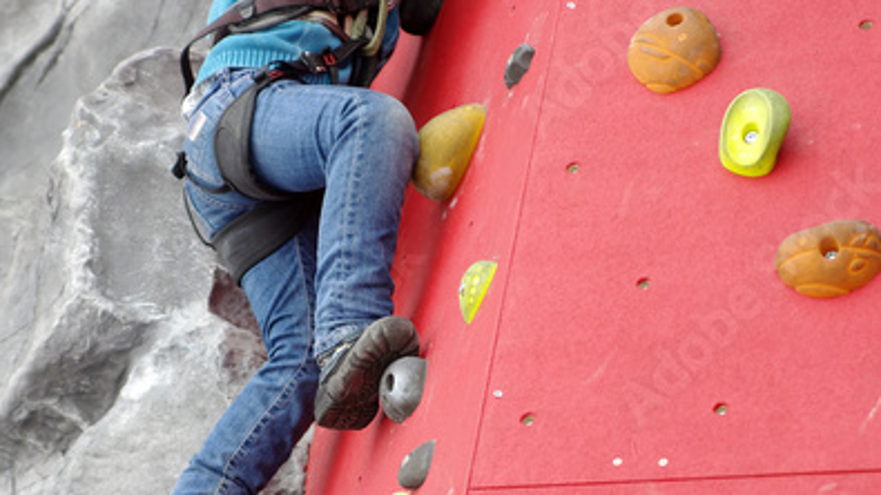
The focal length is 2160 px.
Q: Could you estimate how far the yellow climbing hold at (447, 150) is from the camera (centimeters)?
A: 295 cm
Q: I'd like to know the distance between the yellow climbing hold at (447, 150) and the blue jeans at (297, 270). Use centimeters.
A: 33 cm
